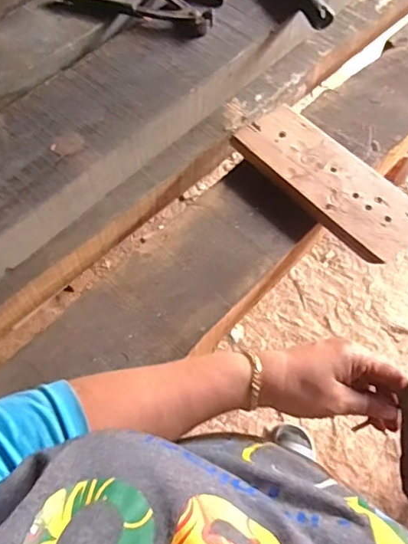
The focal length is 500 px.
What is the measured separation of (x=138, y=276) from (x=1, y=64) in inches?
12.79

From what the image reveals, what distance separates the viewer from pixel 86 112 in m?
0.59

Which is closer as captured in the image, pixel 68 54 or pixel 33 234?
pixel 33 234

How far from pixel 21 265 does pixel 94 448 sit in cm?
36.0

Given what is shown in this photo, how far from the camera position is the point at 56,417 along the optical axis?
0.36 metres

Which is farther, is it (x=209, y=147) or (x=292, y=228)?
(x=209, y=147)

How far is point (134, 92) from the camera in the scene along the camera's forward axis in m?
0.61

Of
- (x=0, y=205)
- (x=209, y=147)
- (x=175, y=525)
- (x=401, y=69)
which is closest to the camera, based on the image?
(x=175, y=525)

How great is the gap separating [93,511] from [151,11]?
2.041ft

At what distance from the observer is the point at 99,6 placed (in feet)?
2.18

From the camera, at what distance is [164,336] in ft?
1.83

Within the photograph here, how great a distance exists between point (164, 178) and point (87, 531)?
488 mm

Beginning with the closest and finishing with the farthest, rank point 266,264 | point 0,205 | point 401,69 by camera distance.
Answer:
point 0,205
point 266,264
point 401,69

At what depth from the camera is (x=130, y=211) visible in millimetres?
644

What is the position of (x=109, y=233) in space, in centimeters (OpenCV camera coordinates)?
(-12.2, -5.0, 64.3)

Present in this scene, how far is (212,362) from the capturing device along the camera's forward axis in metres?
0.41

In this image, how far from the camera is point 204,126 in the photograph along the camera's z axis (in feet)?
2.28

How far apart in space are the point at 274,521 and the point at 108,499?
86mm

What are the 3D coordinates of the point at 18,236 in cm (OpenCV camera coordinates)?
(-20.3, -3.9, 54.2)

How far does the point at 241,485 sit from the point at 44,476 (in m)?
0.11

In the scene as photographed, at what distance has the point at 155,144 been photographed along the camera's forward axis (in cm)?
64.3

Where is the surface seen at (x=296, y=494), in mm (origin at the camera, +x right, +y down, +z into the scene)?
(55, 132, 314)
